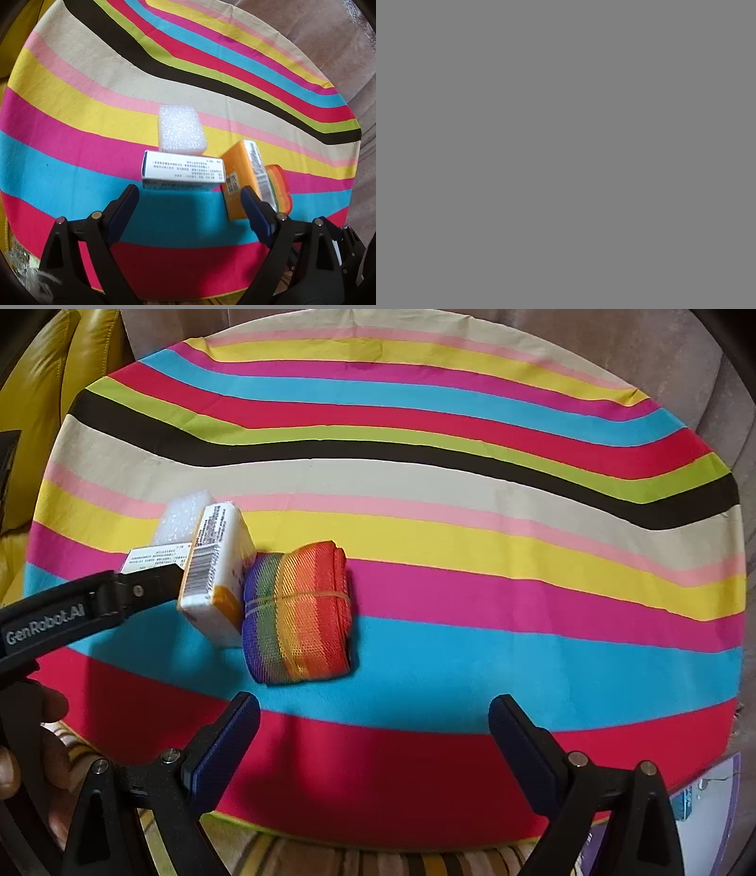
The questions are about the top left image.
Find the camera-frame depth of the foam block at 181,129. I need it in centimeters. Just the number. 14.3
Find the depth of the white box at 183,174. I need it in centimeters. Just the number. 11.7
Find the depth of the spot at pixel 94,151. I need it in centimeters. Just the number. 13.1
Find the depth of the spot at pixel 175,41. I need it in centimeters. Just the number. 26.3
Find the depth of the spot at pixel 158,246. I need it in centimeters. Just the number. 10.9
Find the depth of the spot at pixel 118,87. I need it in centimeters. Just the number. 17.0
